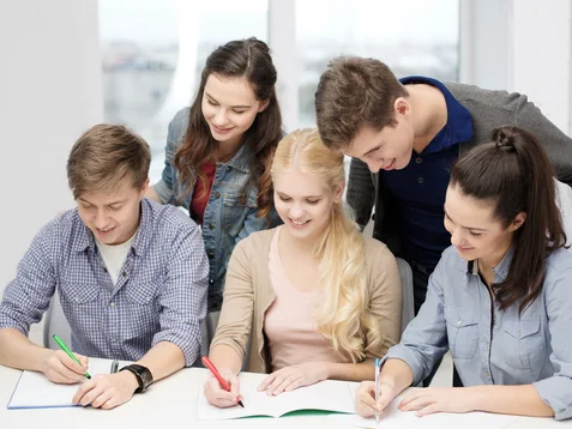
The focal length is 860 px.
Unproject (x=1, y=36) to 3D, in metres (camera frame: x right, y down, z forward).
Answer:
(-0.90, -0.56, 2.77)

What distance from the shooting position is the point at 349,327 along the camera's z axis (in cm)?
189

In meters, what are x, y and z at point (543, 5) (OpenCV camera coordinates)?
(1.08, -0.88, 3.60)

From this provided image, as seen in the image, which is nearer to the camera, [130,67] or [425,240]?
[425,240]

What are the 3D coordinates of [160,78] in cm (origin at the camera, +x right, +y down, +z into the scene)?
(-53, -57, 365)

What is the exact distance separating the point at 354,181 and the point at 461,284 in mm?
522

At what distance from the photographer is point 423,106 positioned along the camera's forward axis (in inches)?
71.9

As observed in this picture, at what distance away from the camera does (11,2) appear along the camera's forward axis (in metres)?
2.80

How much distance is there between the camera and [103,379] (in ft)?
5.37

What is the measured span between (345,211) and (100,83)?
4.75ft

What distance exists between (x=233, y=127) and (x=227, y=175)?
15 centimetres

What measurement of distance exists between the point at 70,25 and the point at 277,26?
1.06m

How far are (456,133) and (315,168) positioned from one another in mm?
311

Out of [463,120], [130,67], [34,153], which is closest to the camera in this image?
[463,120]

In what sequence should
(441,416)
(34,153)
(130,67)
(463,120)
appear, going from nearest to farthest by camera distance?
(441,416)
(463,120)
(34,153)
(130,67)

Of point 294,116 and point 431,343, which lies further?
point 294,116

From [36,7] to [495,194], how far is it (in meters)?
1.92

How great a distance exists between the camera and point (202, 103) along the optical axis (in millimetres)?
2153

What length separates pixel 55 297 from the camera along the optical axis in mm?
2082

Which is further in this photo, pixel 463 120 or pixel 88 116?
pixel 88 116

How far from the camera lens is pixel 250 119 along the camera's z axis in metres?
2.10

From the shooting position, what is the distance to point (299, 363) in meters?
1.88

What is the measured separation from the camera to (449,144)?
1.83 m
